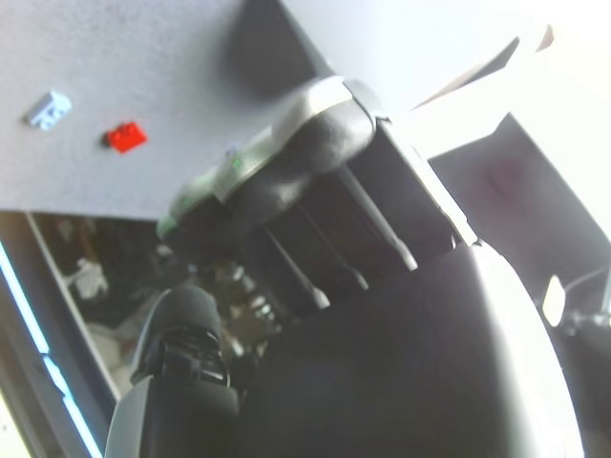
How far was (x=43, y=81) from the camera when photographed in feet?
0.775

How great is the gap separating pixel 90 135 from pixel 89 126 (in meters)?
0.013

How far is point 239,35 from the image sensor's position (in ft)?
0.995

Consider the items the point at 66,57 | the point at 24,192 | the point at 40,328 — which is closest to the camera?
the point at 66,57

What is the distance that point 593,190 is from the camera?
502 mm

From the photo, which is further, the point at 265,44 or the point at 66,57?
the point at 265,44

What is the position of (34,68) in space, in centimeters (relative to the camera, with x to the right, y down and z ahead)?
(-21.6, -13.0, 22.5)

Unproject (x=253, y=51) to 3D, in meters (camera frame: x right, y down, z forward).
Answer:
(-0.077, -0.203, 0.330)

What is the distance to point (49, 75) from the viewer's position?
23.5 cm

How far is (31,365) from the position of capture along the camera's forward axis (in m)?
0.452

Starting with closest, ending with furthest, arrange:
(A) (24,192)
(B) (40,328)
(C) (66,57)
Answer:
(C) (66,57), (A) (24,192), (B) (40,328)

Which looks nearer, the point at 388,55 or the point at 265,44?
the point at 388,55

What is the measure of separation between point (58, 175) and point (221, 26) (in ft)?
0.755

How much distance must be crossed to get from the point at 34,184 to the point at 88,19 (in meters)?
0.195

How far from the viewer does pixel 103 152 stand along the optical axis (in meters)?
0.336

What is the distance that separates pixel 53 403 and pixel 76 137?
1.316ft

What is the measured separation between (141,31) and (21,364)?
0.493 m

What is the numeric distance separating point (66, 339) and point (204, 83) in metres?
0.488

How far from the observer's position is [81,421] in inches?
18.35

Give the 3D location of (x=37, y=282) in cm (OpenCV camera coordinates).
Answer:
(-49.9, 6.8, 53.3)

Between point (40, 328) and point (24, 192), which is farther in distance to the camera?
point (40, 328)

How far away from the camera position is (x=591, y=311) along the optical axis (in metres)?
0.489

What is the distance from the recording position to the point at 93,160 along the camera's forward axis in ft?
1.114
